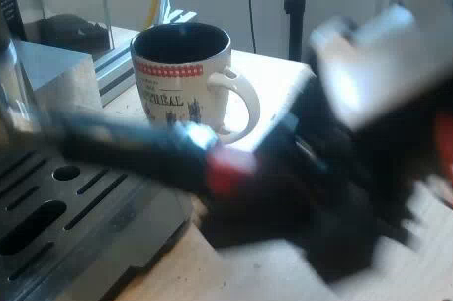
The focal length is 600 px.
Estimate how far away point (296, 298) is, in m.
0.395
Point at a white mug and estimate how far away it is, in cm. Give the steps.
Location: (187, 77)
Opposite edges: (143, 108), (230, 66)
Apparent size = √((230 − 143)² + (108 − 66)²) = 97 px
Physical size ≈ 7.8 cm
Depth = focal length × physical size / apparent size = 600 × 7.8 / 97 = 48.2 cm
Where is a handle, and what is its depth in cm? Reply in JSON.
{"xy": [228, 79], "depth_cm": 46.2}
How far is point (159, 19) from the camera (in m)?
0.682
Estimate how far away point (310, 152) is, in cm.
23.5
